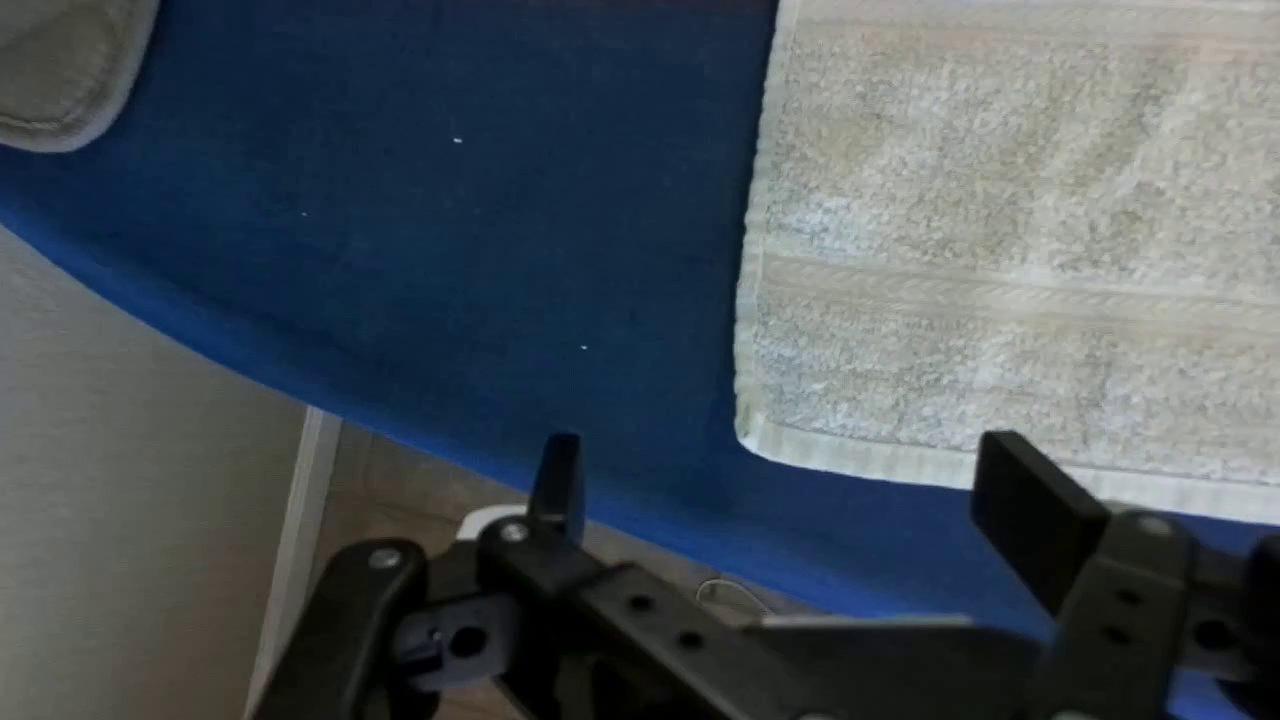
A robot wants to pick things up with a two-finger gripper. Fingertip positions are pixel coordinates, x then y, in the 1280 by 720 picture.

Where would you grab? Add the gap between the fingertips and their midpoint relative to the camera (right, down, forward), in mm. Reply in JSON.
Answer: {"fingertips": [[714, 403], [781, 399]], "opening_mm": 23, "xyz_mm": [36, 13, 254]}

